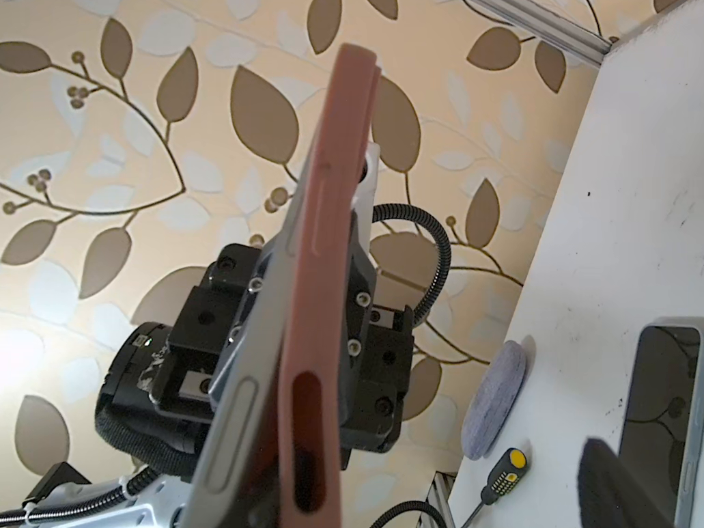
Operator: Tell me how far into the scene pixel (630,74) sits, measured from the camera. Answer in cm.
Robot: Approximately 54.3 centimeters.
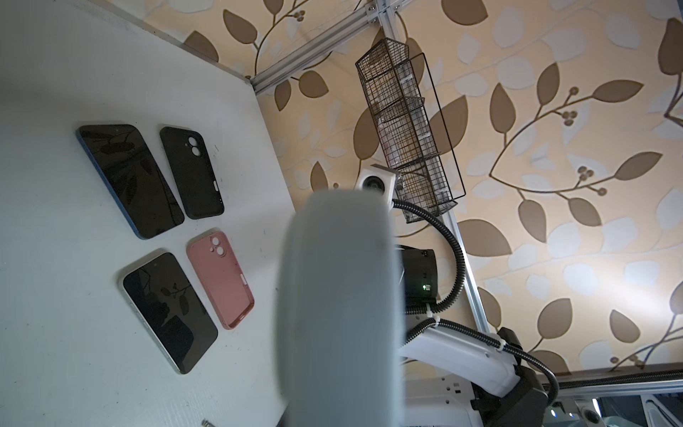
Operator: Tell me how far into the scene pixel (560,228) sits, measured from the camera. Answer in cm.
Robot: Approximately 58.3 centimeters.
